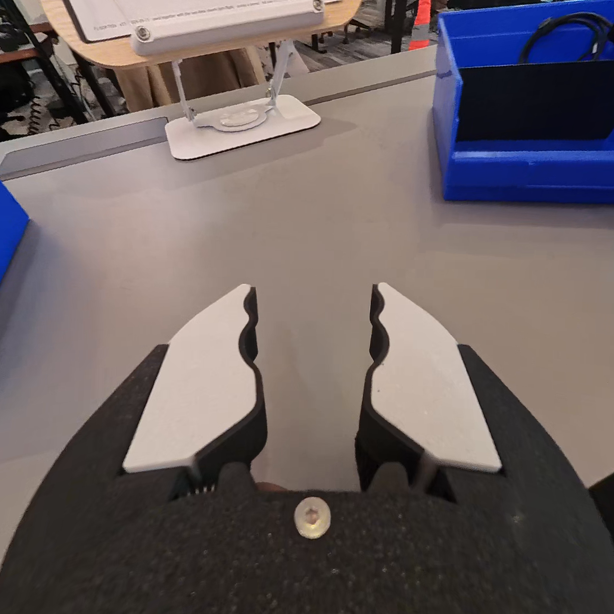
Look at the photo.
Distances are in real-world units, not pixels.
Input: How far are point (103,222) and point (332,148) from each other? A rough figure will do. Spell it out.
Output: eleven inches
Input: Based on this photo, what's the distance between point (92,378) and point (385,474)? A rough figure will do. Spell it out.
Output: nine inches
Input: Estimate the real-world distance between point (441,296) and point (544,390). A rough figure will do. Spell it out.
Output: three inches
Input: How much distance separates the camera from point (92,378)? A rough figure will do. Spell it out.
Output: eight inches
